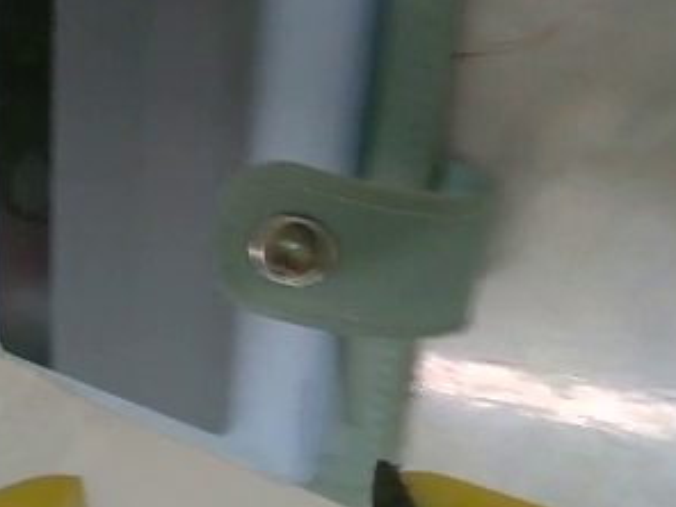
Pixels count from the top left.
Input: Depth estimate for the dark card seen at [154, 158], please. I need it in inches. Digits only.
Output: 5.7
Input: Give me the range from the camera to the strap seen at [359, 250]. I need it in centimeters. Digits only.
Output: 11.4
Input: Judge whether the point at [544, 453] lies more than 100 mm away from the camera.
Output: Yes
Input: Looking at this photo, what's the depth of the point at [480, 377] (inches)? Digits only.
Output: 5.8
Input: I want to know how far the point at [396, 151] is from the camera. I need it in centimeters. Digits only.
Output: 13.1
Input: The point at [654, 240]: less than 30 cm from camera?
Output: Yes
